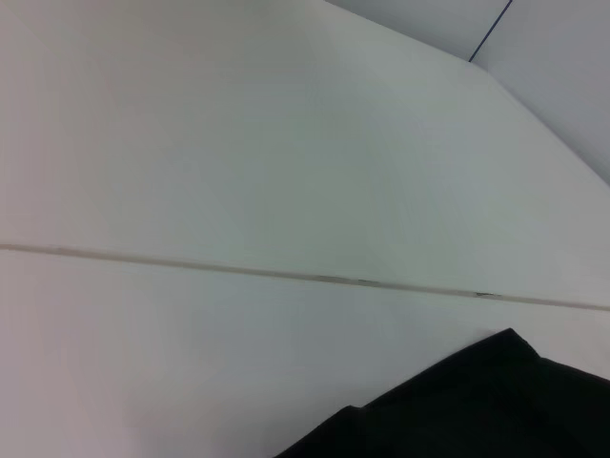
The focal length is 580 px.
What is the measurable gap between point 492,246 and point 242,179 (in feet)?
0.73

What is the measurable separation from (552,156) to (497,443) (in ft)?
1.85

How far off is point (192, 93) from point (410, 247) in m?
0.19

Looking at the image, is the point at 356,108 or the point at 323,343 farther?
the point at 356,108

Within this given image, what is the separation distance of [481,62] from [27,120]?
0.86 meters

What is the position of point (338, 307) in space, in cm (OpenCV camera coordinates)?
(2.2, 4.2, 32.0)

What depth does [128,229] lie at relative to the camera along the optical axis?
0.29 m

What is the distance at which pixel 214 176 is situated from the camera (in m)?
0.36

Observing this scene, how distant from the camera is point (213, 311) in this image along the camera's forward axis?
0.897 feet

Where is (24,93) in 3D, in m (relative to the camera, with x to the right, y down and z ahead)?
(-0.154, -0.078, 0.331)

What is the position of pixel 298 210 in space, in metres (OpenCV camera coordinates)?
(0.000, -0.014, 0.375)

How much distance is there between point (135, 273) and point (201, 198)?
78 mm

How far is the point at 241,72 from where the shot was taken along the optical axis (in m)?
0.50

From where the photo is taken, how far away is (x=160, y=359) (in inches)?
9.44

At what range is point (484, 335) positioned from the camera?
1.213 feet

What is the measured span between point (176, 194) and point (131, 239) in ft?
0.17

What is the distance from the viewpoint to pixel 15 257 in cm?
24.4

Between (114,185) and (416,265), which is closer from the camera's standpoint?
(114,185)

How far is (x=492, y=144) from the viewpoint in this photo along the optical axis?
0.68 meters

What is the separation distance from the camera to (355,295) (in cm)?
33.6

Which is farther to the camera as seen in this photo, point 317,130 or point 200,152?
point 317,130

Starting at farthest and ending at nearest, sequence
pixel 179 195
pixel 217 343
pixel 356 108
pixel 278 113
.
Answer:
1. pixel 356 108
2. pixel 278 113
3. pixel 179 195
4. pixel 217 343

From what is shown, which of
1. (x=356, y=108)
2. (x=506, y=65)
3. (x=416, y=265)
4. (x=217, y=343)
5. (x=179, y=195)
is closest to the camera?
(x=217, y=343)
